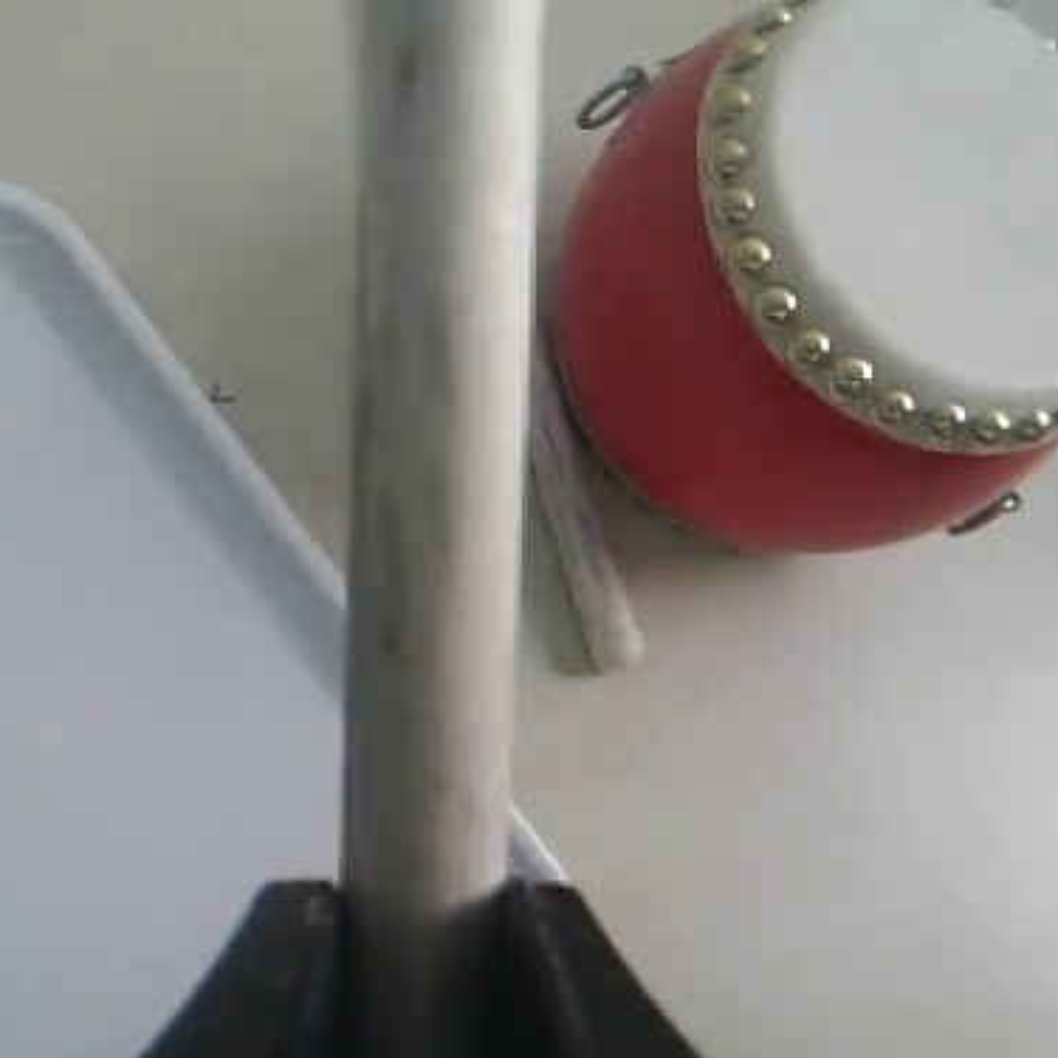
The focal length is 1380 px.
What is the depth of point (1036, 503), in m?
0.440
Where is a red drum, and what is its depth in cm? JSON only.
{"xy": [859, 255], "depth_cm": 30.0}
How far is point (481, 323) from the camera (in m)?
0.105
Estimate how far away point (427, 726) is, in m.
0.107
